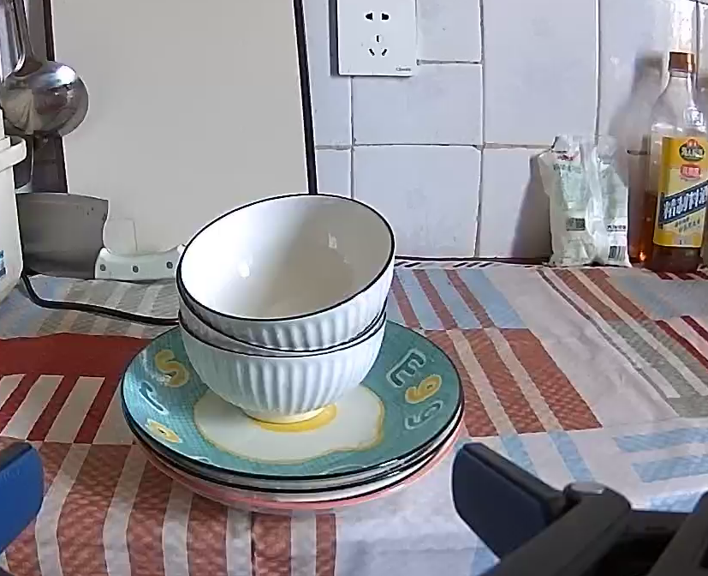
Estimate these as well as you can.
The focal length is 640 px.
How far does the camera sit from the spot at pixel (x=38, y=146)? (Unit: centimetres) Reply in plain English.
Estimated at 62.9cm.
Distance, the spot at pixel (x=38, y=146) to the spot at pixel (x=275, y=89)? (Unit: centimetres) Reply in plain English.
Roughly 26.8cm.
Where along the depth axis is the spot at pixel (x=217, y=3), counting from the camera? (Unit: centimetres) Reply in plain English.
The spot at pixel (x=217, y=3) sits about 61.0cm away.
